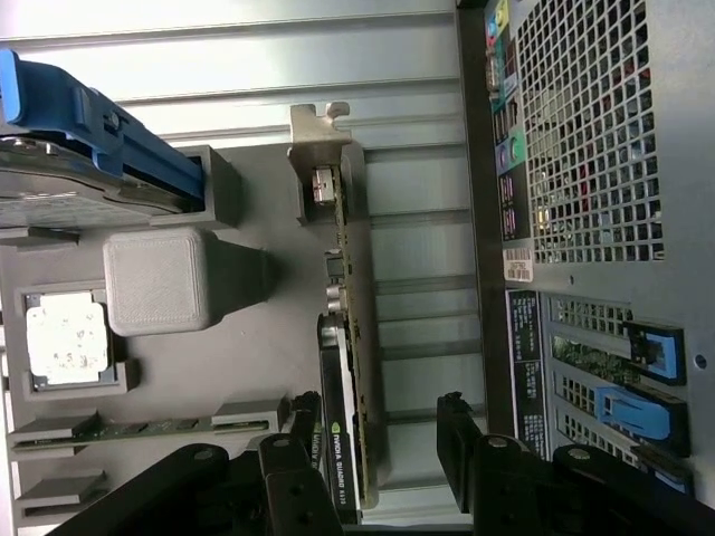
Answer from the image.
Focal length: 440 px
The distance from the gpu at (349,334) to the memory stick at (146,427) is 147 millimetres.
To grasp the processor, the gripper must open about 45 millimetres.
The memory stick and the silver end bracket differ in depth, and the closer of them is the silver end bracket.
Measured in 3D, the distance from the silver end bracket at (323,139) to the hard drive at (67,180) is 80 millimetres.
